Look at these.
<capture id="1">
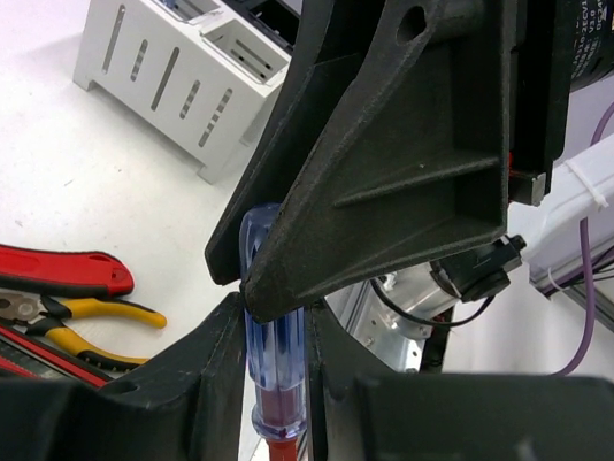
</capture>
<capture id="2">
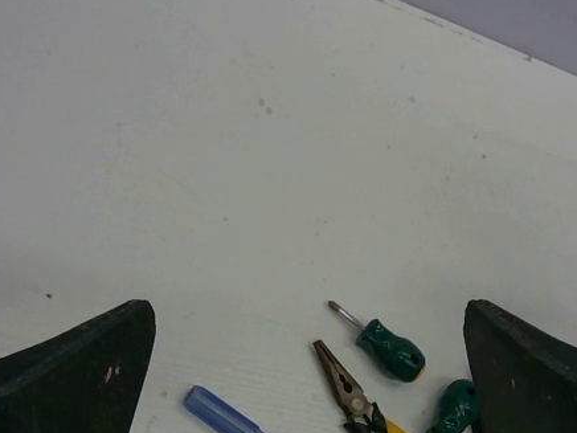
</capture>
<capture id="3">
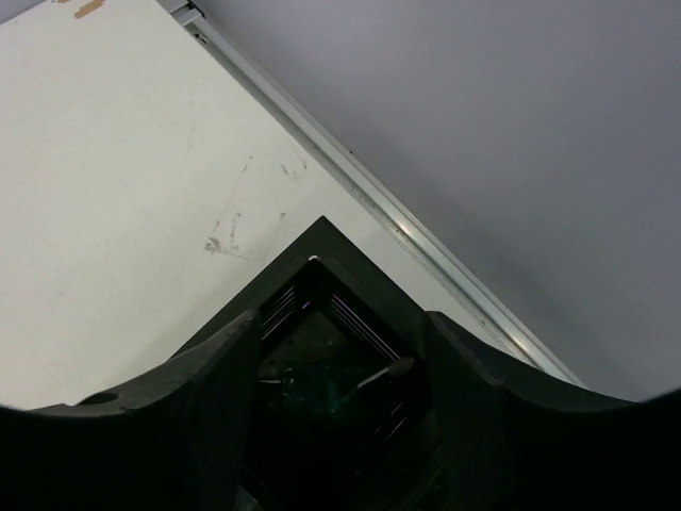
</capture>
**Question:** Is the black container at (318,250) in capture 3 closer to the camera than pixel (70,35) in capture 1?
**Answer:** Yes

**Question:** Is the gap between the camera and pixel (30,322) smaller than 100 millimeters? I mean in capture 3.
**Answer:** No

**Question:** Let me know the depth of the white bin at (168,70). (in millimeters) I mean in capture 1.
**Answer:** 437

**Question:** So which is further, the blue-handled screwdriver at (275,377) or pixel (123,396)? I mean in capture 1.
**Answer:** blue-handled screwdriver at (275,377)

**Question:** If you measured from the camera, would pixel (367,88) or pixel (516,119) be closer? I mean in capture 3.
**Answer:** pixel (516,119)

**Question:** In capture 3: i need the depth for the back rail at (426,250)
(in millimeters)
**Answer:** 339

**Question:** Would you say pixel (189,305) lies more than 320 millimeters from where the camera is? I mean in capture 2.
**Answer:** Yes

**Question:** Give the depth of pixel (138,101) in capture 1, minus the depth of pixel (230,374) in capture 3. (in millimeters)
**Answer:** 357

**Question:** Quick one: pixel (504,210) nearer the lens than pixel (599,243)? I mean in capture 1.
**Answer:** Yes

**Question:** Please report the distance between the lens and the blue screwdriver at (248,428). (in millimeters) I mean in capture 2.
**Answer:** 366

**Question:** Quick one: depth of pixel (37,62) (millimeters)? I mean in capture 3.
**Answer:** 324

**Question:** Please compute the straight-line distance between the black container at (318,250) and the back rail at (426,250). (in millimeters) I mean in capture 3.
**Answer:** 181

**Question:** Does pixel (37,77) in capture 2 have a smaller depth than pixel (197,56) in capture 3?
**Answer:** No

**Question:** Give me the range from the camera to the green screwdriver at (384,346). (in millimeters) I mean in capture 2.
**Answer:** 415

